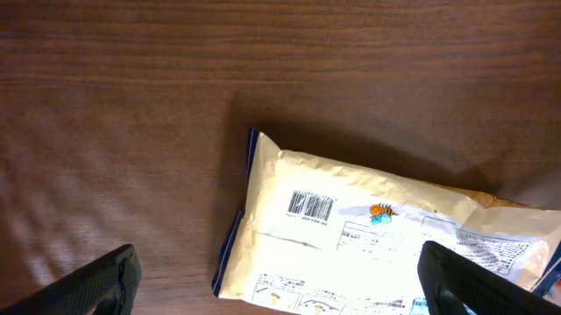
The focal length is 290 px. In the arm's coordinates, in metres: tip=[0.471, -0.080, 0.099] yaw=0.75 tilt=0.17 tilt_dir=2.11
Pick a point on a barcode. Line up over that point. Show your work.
Barcode: pixel (312, 205)
Spot straight below the gripper: (275, 179)
Offset right in the picture ~ 0.023 m
Offset up in the picture ~ -0.017 m
Picture right, in the arm's axes = (cos(yaw), sin(yaw)) = (cos(0.75), sin(0.75)) = (0.732, 0.682)
Picture up, in the arm's axes = (-sin(yaw), cos(yaw)) = (-0.682, 0.732)
Move = offset right * picture right + offset up * picture up = 0.023 * (0.732, 0.682) + (-0.017) * (-0.682, 0.732) = (0.028, 0.003) m
Goal = tip + move = (0.471, -0.080) + (0.028, 0.003) = (0.499, -0.077) m
Length of the move = sqrt(0.028**2 + 0.003**2) = 0.028 m
Lined up already (within 0.02 m)? 0.028 >= 0.02, so no
